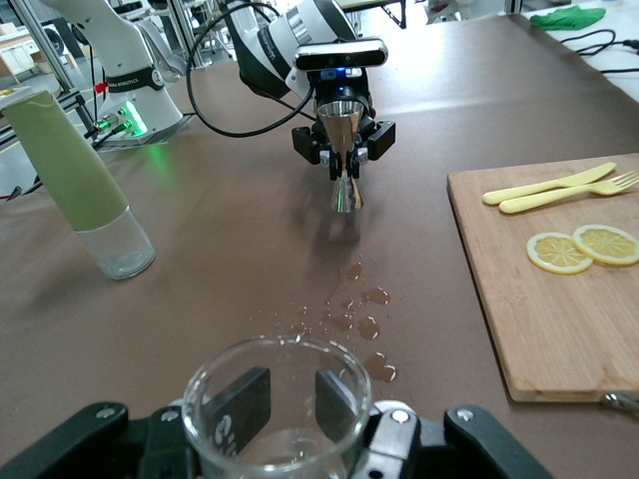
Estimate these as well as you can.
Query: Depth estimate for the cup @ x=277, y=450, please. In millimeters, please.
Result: Roughly 149 mm from the viewpoint.
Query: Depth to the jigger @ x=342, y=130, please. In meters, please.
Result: Close to 0.417 m.
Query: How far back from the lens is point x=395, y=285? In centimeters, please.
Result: Roughly 41.2 cm.
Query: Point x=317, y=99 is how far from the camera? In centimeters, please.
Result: Around 46.7 cm.
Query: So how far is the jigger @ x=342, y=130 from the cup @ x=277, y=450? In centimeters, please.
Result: They're about 33.7 cm apart.
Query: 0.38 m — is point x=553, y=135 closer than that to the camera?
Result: No.
